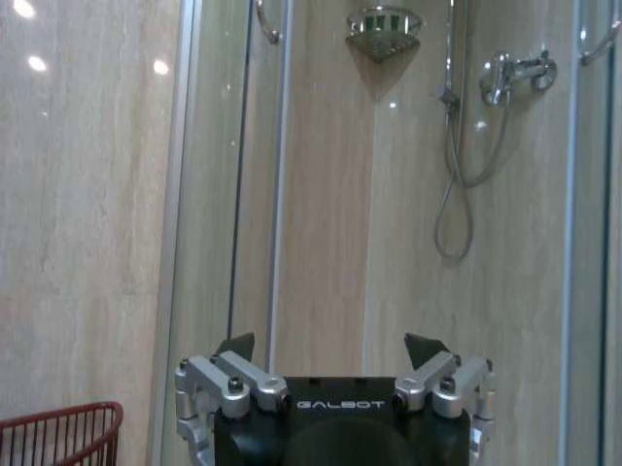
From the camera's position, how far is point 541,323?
3.119 feet

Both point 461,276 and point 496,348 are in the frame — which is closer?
point 496,348

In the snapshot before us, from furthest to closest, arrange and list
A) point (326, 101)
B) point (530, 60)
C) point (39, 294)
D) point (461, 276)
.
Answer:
point (326, 101) → point (461, 276) → point (530, 60) → point (39, 294)

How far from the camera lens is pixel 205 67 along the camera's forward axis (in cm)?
96.1

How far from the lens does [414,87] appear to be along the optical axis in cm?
135.8

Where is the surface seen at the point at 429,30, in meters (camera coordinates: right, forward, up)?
(0.473, 1.323, 0.644)

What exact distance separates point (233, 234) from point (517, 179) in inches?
37.58

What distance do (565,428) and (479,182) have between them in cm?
72.0

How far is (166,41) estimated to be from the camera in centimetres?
92.0

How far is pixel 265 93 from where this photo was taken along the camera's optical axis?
0.63 metres

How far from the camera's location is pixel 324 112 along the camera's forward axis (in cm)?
131.5

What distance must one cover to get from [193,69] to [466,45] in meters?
0.97

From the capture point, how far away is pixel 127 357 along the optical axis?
858 mm

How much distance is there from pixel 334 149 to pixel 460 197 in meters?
0.52

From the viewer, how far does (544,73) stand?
992mm

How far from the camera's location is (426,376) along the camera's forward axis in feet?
0.49

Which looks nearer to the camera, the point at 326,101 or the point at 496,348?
the point at 496,348

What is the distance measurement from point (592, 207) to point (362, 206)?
3.080 ft

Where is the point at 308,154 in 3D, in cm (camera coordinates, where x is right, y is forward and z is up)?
(-2.7, 126.6, 24.5)

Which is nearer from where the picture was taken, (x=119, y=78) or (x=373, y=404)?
(x=373, y=404)

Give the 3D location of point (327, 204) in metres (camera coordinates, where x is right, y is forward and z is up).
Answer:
(0.049, 1.326, 0.102)

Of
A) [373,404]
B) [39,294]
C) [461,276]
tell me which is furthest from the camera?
[461,276]

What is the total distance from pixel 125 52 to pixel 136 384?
0.68 meters
